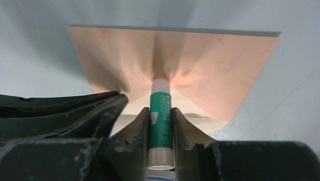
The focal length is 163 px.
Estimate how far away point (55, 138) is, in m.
0.093
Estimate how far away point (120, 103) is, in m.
0.159
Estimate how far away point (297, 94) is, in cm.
16.3
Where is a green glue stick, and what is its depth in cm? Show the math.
Position in the image: (160, 113)
Opposite edges: (156, 79), (160, 170)
Apparent span = sqrt((160 - 156)^2 + (170 - 79)^2) = 91 px
Physical span: about 7.6 cm
Distance from the camera = focal length * physical span / apparent span = 163 * 7.6 / 91 = 13.6 cm
